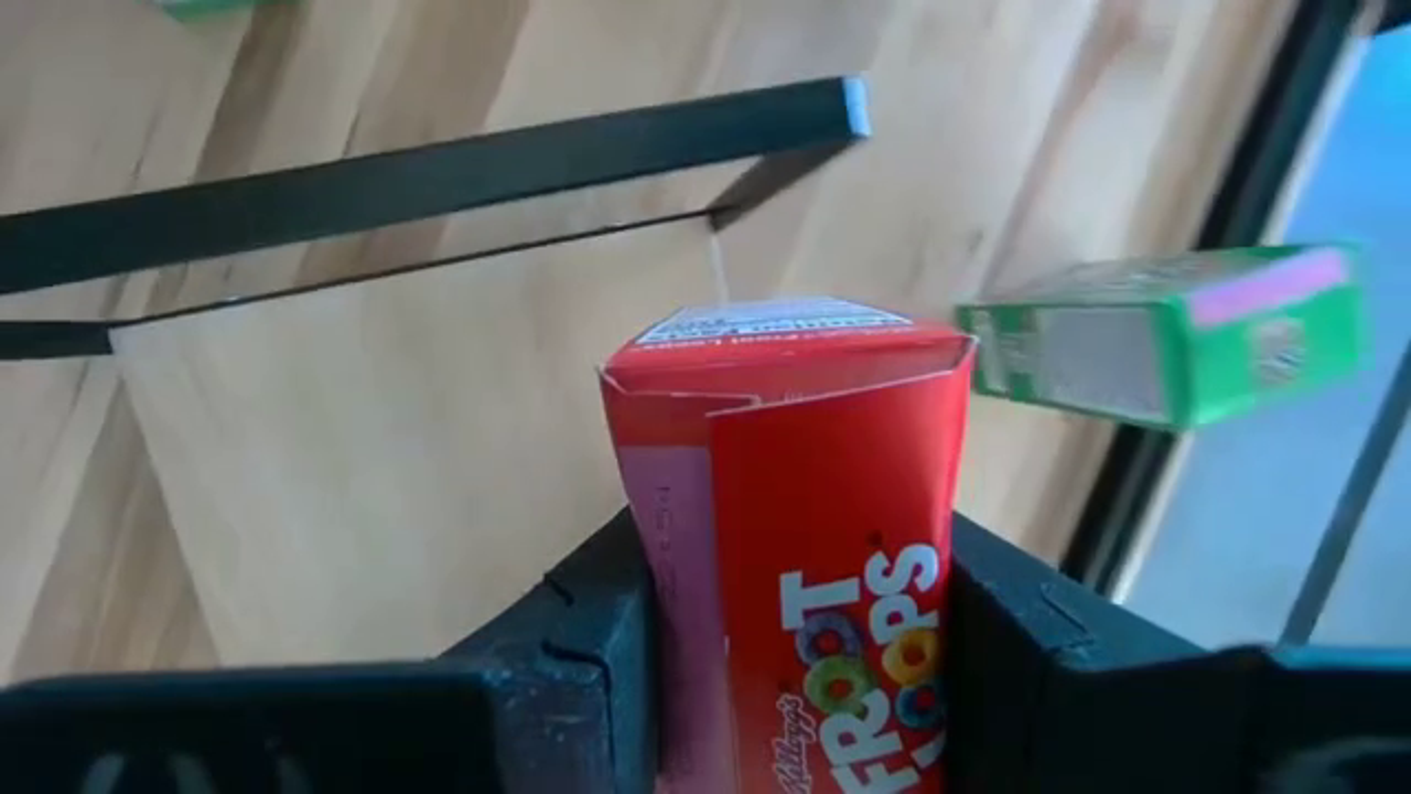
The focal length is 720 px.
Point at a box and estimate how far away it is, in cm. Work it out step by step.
Pixel: (785, 400)
Edge pixels: (646, 547), (946, 543)
Apparent span = sqrt((946 - 646)^2 + (547 - 543)^2) = 300 px
Real span: about 3.2 cm
Depth = focal length * real span / apparent span = 720 * 3.2 / 300 = 7.7 cm
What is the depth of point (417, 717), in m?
0.036
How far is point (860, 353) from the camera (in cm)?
7.3
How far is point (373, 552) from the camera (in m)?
0.247
